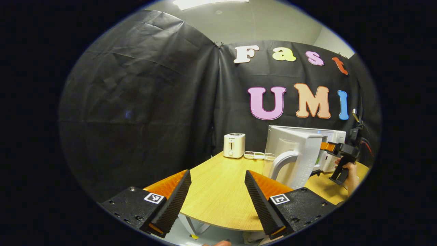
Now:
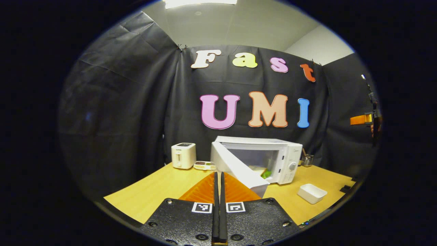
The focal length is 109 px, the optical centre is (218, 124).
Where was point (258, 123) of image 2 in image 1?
[305, 113]
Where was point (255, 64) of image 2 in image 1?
[294, 58]
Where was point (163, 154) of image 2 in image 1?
[211, 146]
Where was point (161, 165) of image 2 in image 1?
[208, 156]
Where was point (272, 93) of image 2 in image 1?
[315, 85]
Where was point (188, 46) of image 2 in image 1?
[225, 43]
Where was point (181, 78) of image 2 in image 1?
[226, 72]
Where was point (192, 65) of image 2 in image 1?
[234, 60]
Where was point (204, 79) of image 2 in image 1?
[249, 73]
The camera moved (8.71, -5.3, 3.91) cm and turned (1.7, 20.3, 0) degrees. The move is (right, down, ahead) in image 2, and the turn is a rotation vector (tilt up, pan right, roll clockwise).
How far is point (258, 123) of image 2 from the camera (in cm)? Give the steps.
Same point in image 1: (305, 113)
Lens distortion: too large to triangulate
Estimated depth: about 77.6 cm
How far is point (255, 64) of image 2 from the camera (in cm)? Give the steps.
Same point in image 1: (294, 58)
Lens distortion: too large to triangulate
Estimated depth: about 82.9 cm
